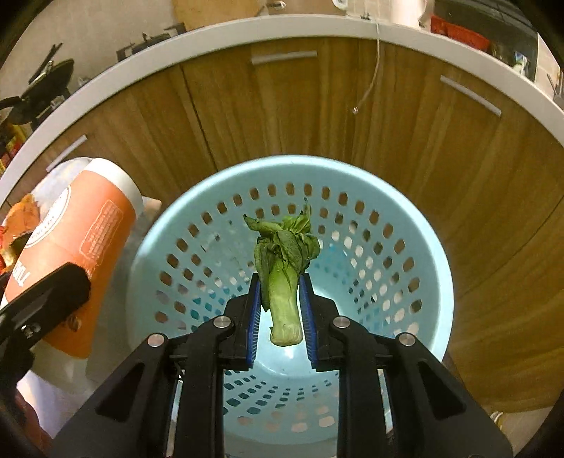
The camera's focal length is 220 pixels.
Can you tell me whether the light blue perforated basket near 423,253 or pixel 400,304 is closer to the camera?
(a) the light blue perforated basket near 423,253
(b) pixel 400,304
a
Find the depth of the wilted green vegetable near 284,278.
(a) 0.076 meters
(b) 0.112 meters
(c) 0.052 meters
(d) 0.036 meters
b
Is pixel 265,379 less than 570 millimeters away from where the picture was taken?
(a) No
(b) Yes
b
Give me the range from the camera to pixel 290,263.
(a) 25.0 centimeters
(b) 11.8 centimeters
b
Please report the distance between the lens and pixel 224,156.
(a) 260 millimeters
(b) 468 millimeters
b
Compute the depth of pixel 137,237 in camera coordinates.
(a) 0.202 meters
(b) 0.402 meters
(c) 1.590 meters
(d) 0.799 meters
a
